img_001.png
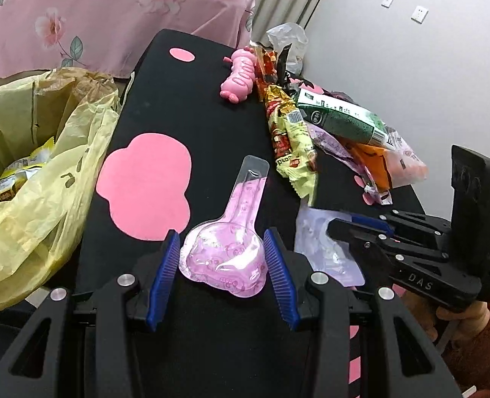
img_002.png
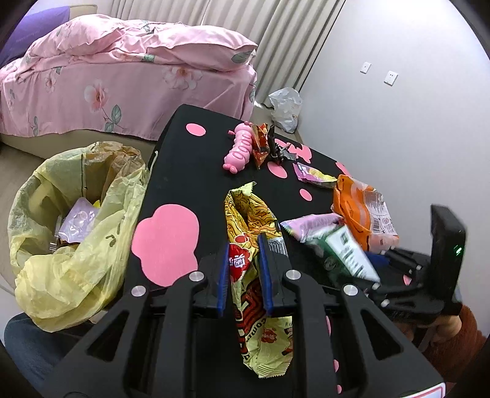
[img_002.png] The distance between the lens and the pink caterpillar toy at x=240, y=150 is 28.5 cm.
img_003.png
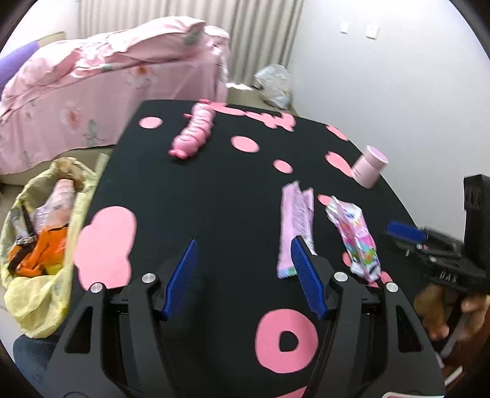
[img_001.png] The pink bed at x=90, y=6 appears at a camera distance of 29.8 cm.
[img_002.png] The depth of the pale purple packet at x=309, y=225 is 23.6 cm.
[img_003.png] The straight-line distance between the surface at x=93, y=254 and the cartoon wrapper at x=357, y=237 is 27.5 cm.
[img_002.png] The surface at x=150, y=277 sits 13.3 cm from the camera.
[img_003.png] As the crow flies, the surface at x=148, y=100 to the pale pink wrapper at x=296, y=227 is 39.0 cm.
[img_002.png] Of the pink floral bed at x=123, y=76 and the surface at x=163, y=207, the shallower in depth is the surface at x=163, y=207.
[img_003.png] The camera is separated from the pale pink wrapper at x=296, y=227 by 17.1 cm.
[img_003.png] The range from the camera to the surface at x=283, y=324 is 12.3 cm.
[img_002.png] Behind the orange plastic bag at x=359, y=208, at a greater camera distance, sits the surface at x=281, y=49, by 135.0 cm.
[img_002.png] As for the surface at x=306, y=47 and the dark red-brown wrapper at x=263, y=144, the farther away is the surface at x=306, y=47.
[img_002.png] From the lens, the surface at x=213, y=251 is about 17.8 cm away.
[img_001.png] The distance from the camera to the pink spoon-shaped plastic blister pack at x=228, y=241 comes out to 13.4 cm.
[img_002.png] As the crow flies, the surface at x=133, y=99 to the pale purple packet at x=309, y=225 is 57.5 cm.
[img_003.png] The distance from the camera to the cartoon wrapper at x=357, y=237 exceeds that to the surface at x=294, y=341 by 7.7 cm.
